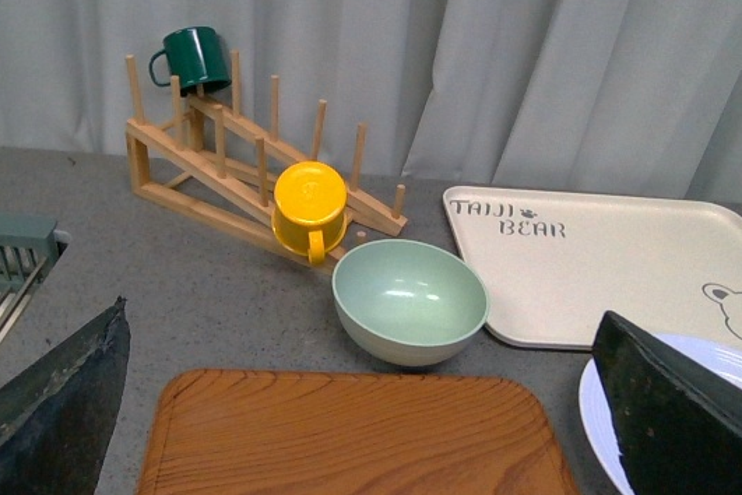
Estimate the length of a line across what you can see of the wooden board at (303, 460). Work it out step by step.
Real size ≈ 30.5 cm
Opposite edges: (144, 460), (565, 460)
Apparent size = 565 - 144 = 421 px
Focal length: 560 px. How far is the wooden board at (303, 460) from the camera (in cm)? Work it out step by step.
Depth = focal length * real size / apparent size = 560 * 30.5 / 421 = 40.6 cm
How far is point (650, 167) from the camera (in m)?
0.743
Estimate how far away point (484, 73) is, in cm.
68.4
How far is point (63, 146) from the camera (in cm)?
78.3
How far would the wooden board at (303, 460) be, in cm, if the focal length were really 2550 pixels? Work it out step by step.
Depth = focal length * real size / apparent size = 2550 * 30.5 / 421 = 184.7 cm
